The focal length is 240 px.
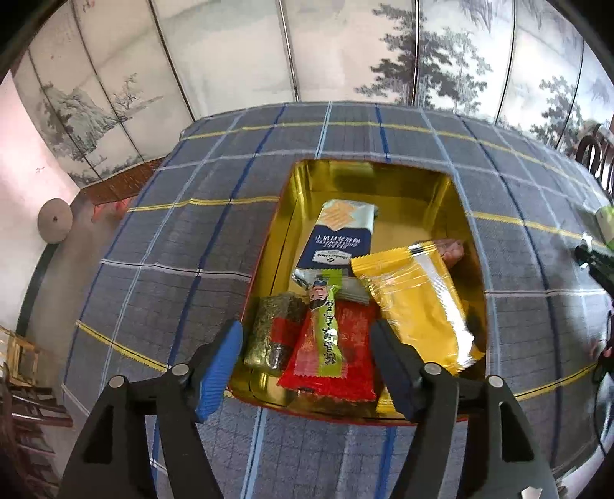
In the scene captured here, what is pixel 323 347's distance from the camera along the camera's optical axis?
0.452 ft

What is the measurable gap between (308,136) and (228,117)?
9.94 inches

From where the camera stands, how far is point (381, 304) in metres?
0.138

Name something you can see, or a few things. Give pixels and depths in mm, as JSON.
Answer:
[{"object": "gold-lined tin", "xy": [418, 184], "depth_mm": 237}, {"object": "seaweed bar", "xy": [272, 329], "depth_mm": 162}, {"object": "green stick", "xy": [325, 323], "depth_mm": 144}, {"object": "red pack", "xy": [358, 353], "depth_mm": 141}, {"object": "yellow pack", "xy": [414, 303], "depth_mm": 137}]

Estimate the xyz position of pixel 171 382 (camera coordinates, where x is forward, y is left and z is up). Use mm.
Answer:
(62, 45, -41)

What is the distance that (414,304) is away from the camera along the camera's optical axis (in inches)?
5.37

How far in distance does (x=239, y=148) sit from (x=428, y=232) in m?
0.331

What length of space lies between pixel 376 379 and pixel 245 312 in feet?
0.325

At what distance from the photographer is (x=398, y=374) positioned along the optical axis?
2.92 inches

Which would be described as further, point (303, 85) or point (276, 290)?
point (303, 85)

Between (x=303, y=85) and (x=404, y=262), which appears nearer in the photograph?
(x=404, y=262)

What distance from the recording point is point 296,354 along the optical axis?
5.65 inches

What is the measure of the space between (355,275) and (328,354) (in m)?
0.061

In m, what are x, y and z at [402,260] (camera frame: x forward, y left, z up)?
(0.159, -0.069, 0.000)

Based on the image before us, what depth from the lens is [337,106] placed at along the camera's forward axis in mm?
432

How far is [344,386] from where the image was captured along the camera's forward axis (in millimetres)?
128

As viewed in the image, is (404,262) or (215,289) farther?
(215,289)

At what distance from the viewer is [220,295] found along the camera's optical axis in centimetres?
22.2
